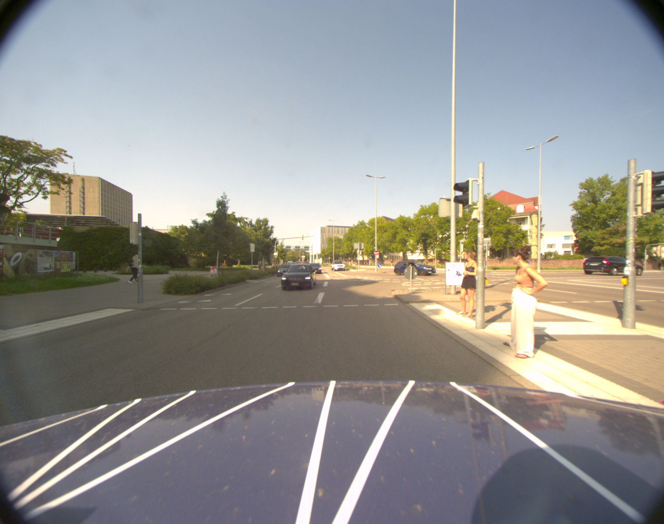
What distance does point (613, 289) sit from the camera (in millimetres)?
11267

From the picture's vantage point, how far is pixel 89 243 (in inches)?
1159

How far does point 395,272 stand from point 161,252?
3300 cm

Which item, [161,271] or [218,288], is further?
[161,271]

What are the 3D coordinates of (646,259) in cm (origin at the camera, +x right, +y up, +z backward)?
(6948, 114, -5169)

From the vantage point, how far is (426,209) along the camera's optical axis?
220 ft

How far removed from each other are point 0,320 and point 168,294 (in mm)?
5023

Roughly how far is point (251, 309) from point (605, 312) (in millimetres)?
11120

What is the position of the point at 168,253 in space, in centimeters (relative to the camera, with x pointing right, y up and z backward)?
(-2555, 164, -3605)

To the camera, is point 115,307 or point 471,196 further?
point 115,307

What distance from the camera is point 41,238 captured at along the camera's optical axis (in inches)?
555

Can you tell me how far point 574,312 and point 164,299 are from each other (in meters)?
15.3

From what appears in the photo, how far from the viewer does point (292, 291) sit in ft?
42.9

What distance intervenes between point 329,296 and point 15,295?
13.3m

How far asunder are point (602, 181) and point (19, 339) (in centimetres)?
9099

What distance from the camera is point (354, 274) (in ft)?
92.1

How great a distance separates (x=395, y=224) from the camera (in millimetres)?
76683

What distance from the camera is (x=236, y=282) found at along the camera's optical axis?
54.4 ft

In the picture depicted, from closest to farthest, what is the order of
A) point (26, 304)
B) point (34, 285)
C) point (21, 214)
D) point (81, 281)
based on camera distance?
point (26, 304) → point (34, 285) → point (81, 281) → point (21, 214)

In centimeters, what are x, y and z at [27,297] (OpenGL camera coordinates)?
(-1309, -140, -997)

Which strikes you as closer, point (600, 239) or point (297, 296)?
point (297, 296)

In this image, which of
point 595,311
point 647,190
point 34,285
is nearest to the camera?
point 647,190

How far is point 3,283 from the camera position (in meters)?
11.4
